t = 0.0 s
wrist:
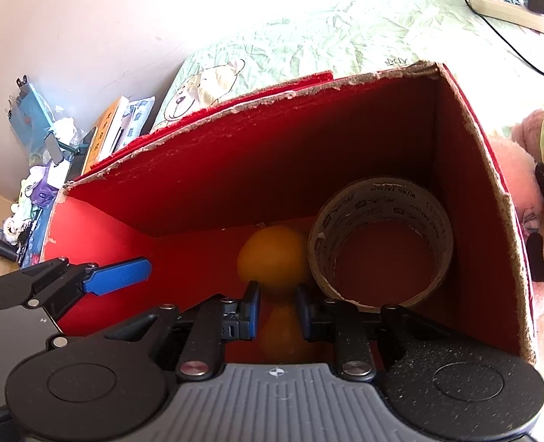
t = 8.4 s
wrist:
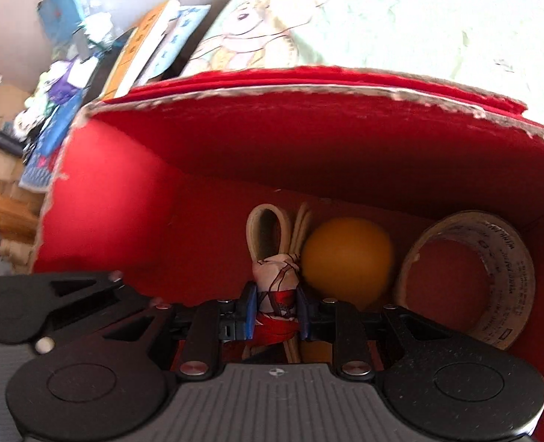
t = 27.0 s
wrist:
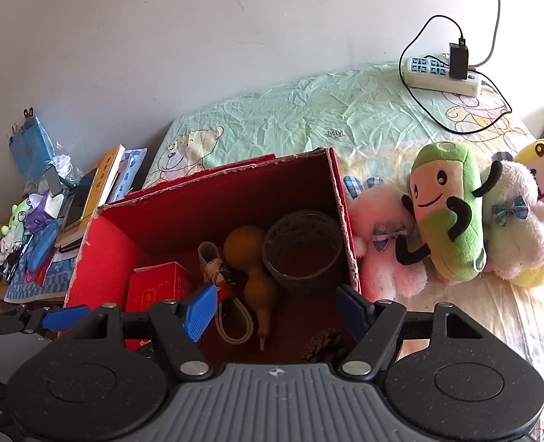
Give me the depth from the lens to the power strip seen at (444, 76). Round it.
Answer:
40 centimetres
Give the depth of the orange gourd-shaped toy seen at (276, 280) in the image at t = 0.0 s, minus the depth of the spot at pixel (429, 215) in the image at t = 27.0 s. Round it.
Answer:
-7 centimetres
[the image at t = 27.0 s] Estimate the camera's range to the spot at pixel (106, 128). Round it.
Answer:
67 centimetres
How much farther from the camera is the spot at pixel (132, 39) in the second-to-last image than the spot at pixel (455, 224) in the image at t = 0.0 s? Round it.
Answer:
24 centimetres
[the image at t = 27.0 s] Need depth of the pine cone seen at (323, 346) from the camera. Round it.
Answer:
21 centimetres
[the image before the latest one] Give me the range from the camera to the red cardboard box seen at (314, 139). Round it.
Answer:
12 centimetres
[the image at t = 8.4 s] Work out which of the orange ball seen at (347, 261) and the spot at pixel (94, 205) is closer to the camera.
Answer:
The orange ball seen at (347, 261)
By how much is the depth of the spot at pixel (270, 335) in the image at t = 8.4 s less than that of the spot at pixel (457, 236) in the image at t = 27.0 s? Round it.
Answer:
6 centimetres
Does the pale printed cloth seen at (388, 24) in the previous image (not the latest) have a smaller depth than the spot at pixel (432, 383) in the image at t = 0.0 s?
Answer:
Nope
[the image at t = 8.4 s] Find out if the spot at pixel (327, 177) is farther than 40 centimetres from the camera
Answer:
Nope
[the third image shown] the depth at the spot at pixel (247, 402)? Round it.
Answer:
5 centimetres
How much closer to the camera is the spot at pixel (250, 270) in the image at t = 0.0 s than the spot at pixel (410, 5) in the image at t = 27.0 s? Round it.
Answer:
25 centimetres
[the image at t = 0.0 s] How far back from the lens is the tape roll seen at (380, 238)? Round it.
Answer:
20 centimetres
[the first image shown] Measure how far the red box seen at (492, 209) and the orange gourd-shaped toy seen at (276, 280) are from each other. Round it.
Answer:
11 centimetres
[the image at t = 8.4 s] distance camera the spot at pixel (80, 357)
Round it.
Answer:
5 centimetres
